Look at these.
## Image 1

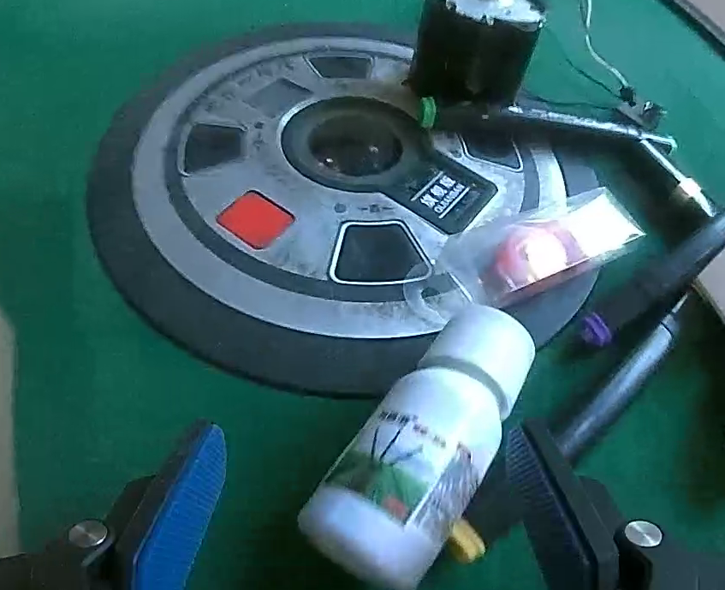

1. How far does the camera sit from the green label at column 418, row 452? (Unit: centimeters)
approximately 11.5 centimetres
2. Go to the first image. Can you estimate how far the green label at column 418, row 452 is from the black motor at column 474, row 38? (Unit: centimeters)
approximately 17.7 centimetres
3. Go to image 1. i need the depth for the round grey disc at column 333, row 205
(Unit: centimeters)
approximately 19.7 centimetres
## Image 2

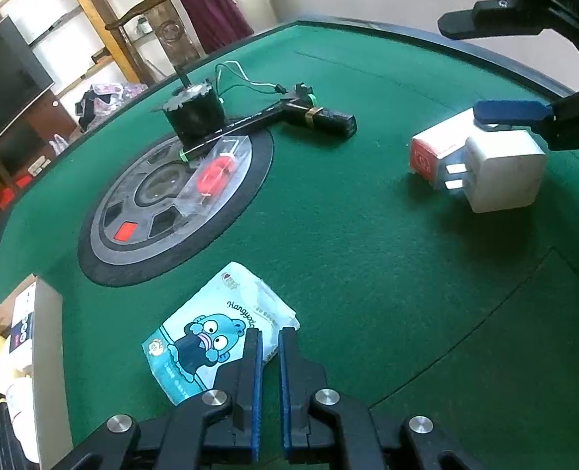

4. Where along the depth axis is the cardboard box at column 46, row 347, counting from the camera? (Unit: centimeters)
approximately 16.6 centimetres
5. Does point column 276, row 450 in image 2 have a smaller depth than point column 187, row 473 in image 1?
no
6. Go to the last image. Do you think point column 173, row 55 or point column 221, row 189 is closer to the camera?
point column 221, row 189
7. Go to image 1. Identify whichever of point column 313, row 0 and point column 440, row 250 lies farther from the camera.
point column 313, row 0
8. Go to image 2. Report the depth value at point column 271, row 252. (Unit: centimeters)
approximately 18.9 centimetres
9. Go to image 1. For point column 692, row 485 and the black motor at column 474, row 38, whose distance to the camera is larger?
the black motor at column 474, row 38
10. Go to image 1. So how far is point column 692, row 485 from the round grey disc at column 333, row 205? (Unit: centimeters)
approximately 16.7 centimetres
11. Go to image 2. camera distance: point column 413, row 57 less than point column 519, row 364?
no
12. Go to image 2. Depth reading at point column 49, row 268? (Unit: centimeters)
approximately 26.4 centimetres
